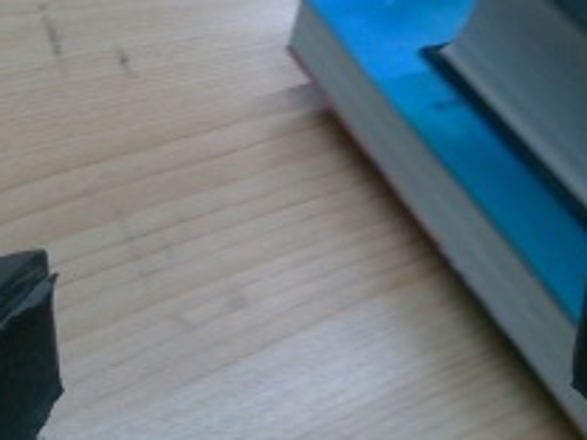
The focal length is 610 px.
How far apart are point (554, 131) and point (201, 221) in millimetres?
98

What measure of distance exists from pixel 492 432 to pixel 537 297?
0.04 meters

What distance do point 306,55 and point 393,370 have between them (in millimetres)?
102

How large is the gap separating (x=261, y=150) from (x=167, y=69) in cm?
4.8

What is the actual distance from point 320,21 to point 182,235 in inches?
3.04

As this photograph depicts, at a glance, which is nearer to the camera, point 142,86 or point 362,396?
point 362,396

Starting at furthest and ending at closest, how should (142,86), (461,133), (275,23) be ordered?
(275,23) > (142,86) > (461,133)

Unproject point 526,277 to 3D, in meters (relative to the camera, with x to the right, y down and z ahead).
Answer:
(0.054, 0.014, 0.147)

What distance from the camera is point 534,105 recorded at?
164 millimetres

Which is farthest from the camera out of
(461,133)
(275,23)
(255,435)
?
(275,23)

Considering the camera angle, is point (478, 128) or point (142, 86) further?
point (142, 86)

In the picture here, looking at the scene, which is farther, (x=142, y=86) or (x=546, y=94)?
(x=142, y=86)

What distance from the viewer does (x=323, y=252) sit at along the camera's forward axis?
0.598 ft

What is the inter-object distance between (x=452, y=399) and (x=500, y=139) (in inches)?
2.76

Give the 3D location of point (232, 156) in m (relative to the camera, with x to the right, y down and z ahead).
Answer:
(-0.020, -0.020, 0.198)

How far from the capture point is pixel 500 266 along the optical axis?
0.15 meters

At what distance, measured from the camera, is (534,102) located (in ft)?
0.54

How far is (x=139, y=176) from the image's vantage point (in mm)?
187

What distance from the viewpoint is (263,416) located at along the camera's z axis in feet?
0.49

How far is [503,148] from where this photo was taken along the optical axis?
0.548 ft

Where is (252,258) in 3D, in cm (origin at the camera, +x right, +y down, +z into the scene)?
(-1.2, 1.1, 17.7)

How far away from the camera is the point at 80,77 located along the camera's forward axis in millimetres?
206

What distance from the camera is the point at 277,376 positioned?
0.516ft
